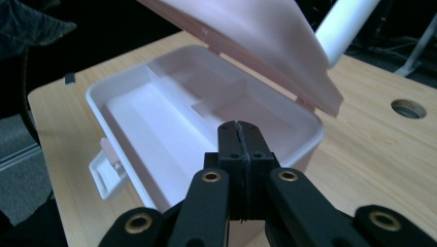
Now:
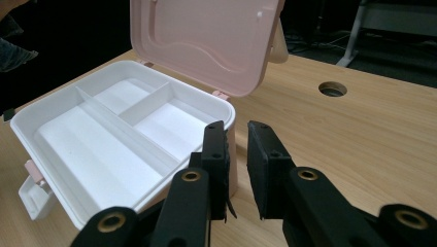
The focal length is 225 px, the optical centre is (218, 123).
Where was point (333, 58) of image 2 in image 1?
[389, 66]
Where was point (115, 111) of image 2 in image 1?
[185, 98]
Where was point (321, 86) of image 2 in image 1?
[393, 103]
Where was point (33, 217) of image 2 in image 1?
[103, 197]
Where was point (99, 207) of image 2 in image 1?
[168, 201]
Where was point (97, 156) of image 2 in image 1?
[164, 145]
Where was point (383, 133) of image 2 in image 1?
out of view
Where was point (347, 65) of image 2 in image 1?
[405, 77]
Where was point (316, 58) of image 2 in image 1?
[370, 64]
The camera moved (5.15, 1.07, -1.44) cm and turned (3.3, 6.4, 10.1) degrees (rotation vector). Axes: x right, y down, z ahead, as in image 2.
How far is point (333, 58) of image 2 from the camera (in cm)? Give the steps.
Match in image 1: (389, 66)
Lens distortion: small
With the camera's turn undone = (389, 66) rotated by (-3.3, -6.4, -10.1) degrees = (340, 59)
Shift in x = 340 - 333 = 7 px, too small to triangulate
Depth ≈ 173.9 cm
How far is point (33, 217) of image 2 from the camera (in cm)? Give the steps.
Match in image 1: (103, 197)
Lens distortion: small
With the camera's turn undone = (103, 197) rotated by (-3.3, -6.4, -10.1) degrees = (84, 240)
Shift in x = 84 - 33 = 51 px
Pixels from centre = 84 - 218 = -134 px
Depth = (focal length · move right - pixels from centre · move ahead) / shift = (225 · 5.15 - (-134) · (-1.44)) / 51 = (1158.75 - 192.96) / 51 = 965.79 / 51 = 18.9 cm
